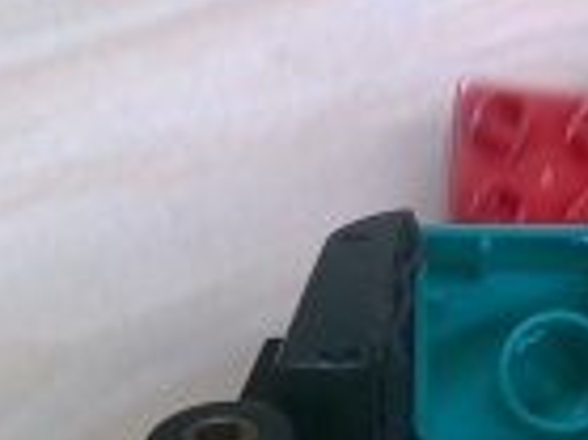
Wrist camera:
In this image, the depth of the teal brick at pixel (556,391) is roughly 10 cm.
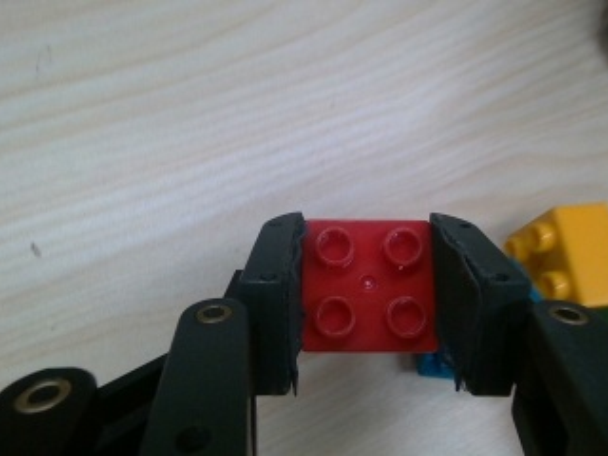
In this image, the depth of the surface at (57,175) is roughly 16 cm.
